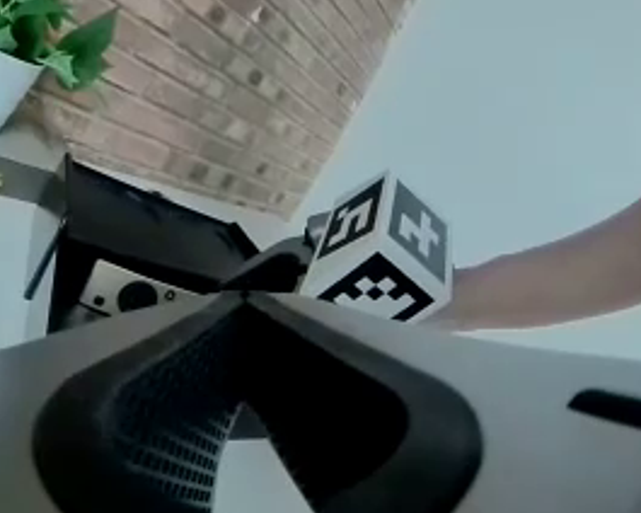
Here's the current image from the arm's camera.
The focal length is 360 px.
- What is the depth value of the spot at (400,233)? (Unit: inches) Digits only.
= 8.4
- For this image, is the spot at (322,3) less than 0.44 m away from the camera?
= no
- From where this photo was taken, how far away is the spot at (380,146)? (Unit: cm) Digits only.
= 104.8
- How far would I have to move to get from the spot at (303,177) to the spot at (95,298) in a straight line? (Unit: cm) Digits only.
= 84.6
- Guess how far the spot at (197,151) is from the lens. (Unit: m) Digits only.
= 0.701
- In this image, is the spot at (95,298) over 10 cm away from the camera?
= yes
